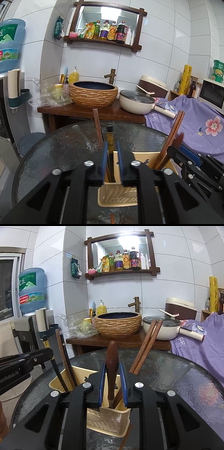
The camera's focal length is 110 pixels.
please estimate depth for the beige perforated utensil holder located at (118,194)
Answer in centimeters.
It's 15 cm away.
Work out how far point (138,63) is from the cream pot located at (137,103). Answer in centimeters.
They're about 56 cm apart.
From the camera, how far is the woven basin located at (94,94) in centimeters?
Approximately 67 cm.
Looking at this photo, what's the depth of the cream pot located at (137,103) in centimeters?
I'd estimate 70 cm.
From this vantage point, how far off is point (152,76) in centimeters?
The depth is 109 cm.
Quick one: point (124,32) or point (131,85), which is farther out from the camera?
Point (131,85) is farther.
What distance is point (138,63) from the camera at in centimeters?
The depth is 101 cm.
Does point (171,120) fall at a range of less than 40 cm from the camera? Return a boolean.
False
